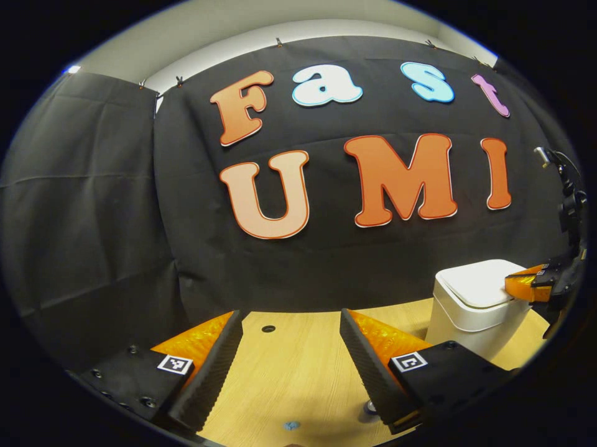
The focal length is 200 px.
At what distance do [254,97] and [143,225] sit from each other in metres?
0.598

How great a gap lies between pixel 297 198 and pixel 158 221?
49.2 cm

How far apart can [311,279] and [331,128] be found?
0.507 meters

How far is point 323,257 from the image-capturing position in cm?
57.3

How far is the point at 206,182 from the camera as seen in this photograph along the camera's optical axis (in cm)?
60.6

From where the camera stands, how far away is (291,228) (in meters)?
0.574

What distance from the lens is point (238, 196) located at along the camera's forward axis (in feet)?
1.935

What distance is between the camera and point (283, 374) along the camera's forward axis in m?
0.319

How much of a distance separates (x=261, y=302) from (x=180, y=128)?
782 mm

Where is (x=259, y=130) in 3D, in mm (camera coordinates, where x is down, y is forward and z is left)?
(-323, 538, 117)

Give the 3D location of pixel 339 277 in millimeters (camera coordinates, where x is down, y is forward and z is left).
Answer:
(184, 574, -127)

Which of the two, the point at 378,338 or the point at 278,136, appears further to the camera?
the point at 278,136

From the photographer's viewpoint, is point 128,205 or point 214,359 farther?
point 128,205

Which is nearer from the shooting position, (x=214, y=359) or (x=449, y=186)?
(x=214, y=359)

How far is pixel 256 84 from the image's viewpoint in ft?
1.653

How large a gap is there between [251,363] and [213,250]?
42.6 centimetres

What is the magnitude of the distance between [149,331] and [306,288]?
55.4cm

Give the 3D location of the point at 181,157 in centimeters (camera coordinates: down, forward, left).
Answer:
(-26.5, 57.2, 40.2)

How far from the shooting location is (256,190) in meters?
0.576

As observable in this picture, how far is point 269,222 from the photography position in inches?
23.00

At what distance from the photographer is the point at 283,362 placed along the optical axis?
36.8 centimetres
